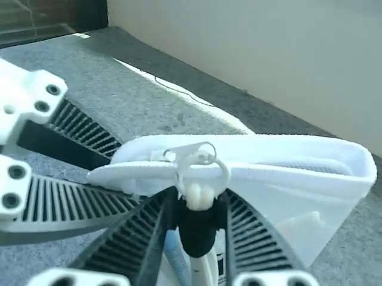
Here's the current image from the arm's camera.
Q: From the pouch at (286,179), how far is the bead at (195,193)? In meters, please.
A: Best guess: 0.042 meters.
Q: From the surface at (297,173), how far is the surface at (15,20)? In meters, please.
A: Best guess: 0.731 meters.
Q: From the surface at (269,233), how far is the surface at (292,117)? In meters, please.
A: Best guess: 0.442 meters.
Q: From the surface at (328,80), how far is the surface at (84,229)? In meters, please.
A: Best guess: 0.439 meters.
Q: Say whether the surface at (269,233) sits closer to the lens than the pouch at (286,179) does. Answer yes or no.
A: yes
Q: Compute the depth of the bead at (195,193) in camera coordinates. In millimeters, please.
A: I'd estimate 116 millimeters.
